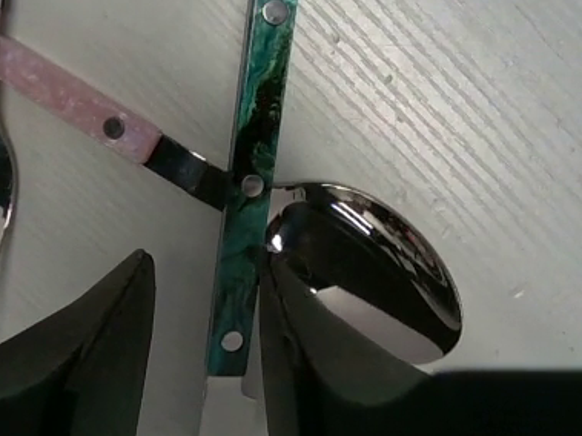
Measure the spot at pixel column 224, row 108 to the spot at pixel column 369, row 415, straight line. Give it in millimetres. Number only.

140

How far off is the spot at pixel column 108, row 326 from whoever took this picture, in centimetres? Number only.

9.4

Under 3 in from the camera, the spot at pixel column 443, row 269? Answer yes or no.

No.

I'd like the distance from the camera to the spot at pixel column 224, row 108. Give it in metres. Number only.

0.175

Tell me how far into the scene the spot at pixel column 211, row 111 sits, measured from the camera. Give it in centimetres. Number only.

17.4

